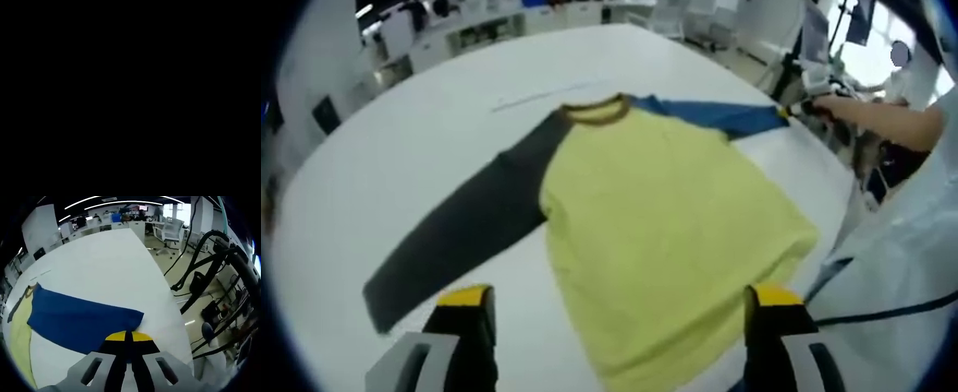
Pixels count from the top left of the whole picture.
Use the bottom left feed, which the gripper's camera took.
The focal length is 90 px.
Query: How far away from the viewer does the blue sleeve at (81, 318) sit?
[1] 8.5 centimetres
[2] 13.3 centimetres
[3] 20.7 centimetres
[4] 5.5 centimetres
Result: 2
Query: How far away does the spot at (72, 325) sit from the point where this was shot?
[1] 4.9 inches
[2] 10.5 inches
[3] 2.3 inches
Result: 1
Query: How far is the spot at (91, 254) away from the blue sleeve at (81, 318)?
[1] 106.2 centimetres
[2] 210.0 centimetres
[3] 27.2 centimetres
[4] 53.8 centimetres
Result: 3
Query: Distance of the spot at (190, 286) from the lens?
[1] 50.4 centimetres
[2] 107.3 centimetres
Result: 2
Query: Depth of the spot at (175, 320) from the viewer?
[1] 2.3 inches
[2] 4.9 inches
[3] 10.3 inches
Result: 2
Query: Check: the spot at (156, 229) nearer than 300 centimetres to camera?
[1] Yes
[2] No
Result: 1
